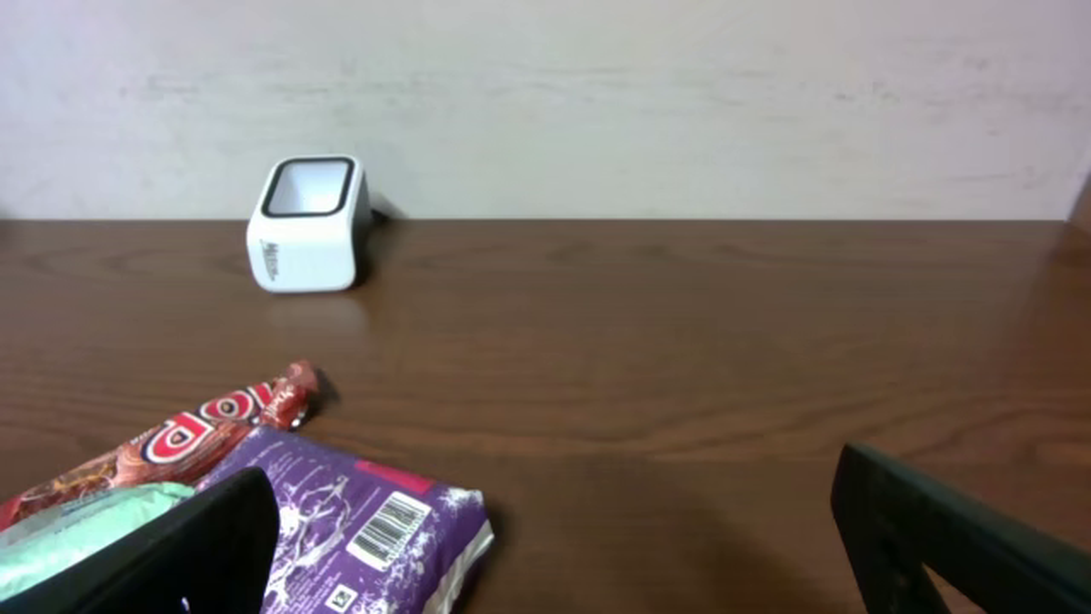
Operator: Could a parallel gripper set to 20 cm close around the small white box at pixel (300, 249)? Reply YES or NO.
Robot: YES.
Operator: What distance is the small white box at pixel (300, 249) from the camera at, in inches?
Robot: About 17.8 in.
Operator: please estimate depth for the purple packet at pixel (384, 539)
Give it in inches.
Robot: About 8.1 in.
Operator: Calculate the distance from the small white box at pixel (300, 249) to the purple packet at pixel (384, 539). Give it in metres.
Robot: About 0.314 m.
